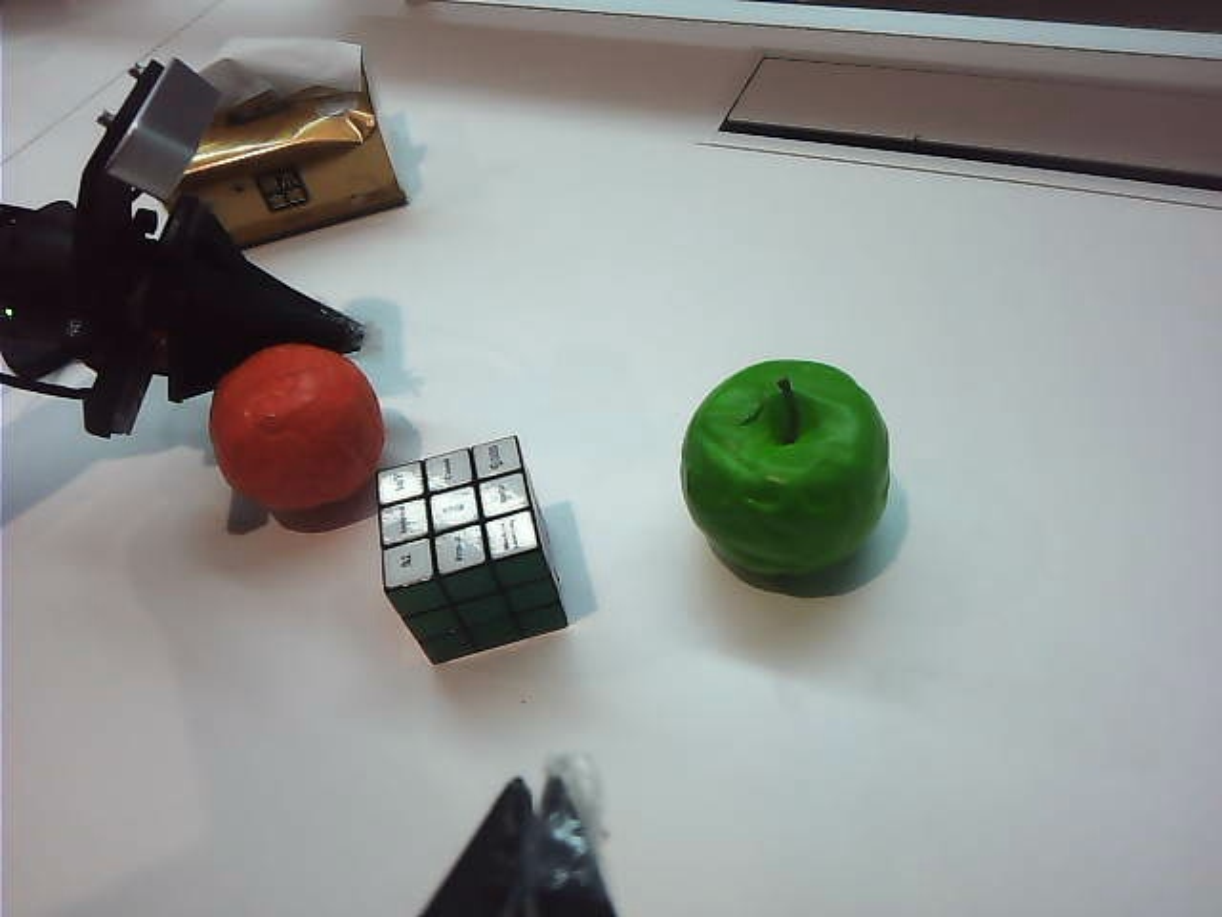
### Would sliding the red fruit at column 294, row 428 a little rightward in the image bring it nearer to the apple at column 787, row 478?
yes

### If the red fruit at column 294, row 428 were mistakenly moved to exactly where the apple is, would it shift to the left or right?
right

